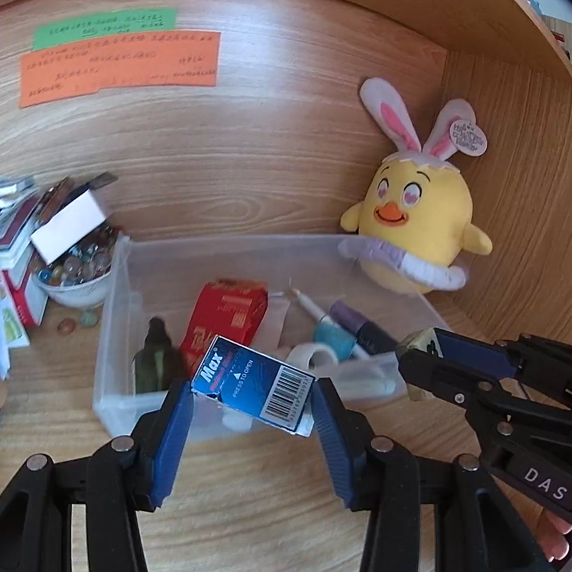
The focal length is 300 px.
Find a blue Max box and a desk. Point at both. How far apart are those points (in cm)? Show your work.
Blue Max box: at (254, 391), depth ≈ 12.0 cm
Desk: at (254, 534), depth ≈ 15.8 cm
Gap in the image plane ≈ 11.3 cm
Depth gap = 15.8 − 12.0 = 3.8 cm
Distance = √(gap in the image plane² + depth gap²) = √(11.3² + 3.8²) = 11.9 cm
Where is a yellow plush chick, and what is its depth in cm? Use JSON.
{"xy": [421, 233], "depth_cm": 28.4}
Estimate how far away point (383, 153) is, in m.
0.358
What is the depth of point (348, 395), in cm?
21.6
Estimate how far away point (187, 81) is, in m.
0.239
